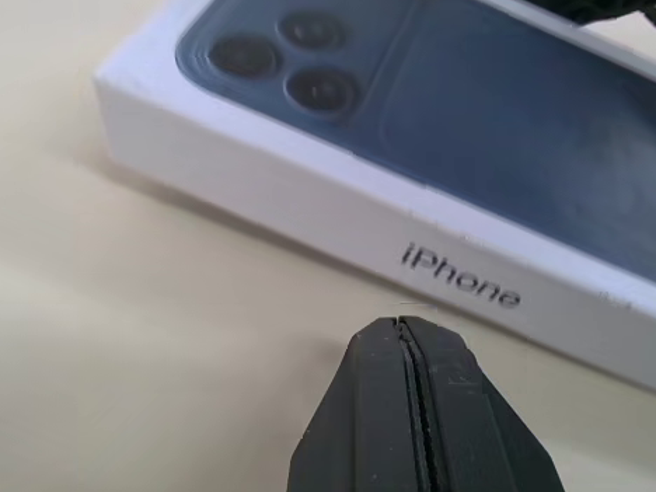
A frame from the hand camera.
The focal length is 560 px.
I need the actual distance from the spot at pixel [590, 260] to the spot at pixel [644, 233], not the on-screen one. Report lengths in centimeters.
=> about 1.8cm
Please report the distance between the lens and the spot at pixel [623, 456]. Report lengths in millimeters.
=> about 108mm
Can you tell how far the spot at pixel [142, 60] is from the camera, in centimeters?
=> about 10.8cm
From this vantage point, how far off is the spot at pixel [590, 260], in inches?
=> about 4.1in
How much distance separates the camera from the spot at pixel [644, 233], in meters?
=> about 0.112m
